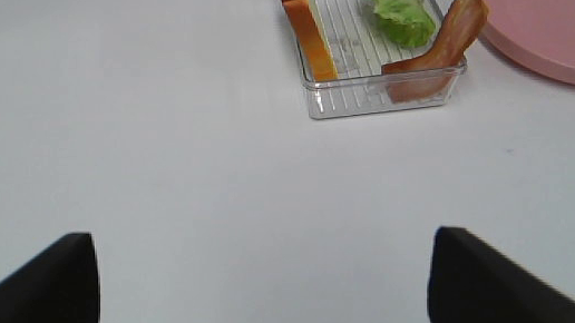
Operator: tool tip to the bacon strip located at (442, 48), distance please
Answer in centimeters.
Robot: The gap between the jaw tips and the bacon strip located at (442, 48) is about 39.1cm.
